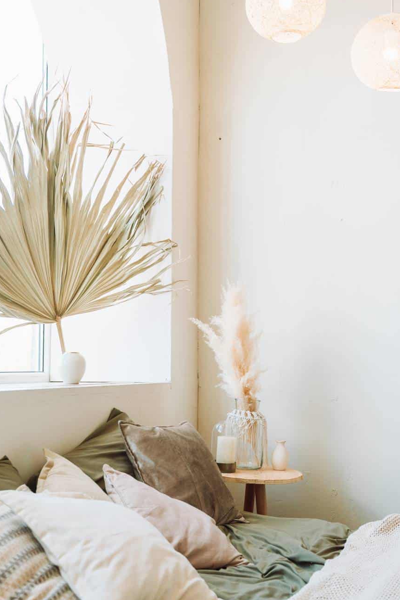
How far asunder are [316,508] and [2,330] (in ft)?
5.42

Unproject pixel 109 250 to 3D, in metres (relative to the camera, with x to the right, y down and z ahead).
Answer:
(-0.37, -0.20, 2.69)

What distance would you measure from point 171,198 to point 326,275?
82 cm

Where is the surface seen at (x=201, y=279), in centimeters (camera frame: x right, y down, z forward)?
(1, -11, 348)

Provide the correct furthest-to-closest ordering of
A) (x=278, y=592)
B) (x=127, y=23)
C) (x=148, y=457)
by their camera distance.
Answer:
1. (x=127, y=23)
2. (x=148, y=457)
3. (x=278, y=592)

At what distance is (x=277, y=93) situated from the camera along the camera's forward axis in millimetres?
3348

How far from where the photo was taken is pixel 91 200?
2.71 metres

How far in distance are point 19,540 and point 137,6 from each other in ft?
7.97

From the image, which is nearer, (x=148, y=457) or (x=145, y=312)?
(x=148, y=457)

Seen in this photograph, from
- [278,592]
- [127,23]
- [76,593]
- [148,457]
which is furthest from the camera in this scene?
[127,23]

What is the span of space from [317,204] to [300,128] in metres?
0.40

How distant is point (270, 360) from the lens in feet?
10.7

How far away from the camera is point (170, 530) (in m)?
1.86

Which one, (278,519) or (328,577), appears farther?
(278,519)

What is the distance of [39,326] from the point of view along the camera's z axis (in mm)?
3119

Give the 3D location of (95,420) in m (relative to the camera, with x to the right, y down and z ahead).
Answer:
(-0.39, 0.44, 2.44)

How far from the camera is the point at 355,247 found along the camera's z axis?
311 cm

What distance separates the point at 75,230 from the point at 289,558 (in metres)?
1.40

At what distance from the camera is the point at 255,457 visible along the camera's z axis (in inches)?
113

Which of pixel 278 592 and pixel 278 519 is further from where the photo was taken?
pixel 278 519

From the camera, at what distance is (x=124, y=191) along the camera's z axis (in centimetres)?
316

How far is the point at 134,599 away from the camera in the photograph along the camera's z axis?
1.37 m

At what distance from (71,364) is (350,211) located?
4.93 ft
